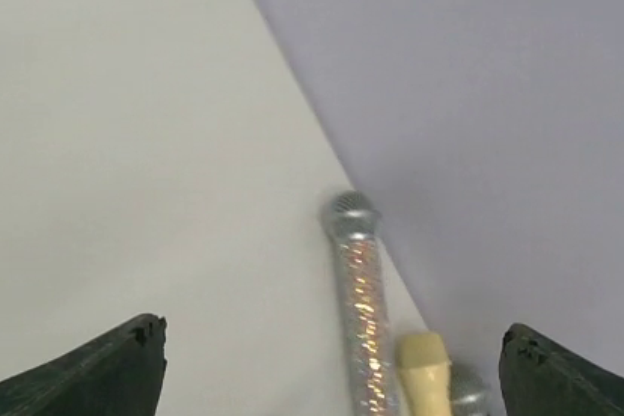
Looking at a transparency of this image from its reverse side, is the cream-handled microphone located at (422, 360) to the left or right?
left
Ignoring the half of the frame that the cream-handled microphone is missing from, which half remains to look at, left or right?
right
